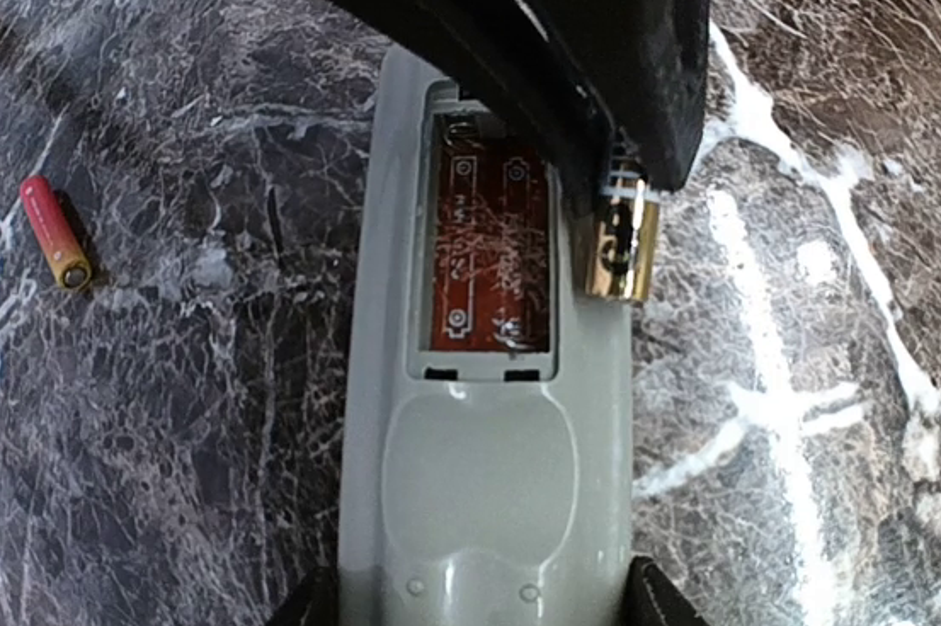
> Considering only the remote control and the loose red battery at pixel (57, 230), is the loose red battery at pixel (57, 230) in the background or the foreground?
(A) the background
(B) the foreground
(A)
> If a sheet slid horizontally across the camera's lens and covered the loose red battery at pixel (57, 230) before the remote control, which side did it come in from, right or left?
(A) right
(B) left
(B)
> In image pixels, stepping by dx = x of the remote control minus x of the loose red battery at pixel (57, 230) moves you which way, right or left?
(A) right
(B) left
(A)
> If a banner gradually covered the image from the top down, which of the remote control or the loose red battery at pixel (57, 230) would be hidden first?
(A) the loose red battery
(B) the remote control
(A)
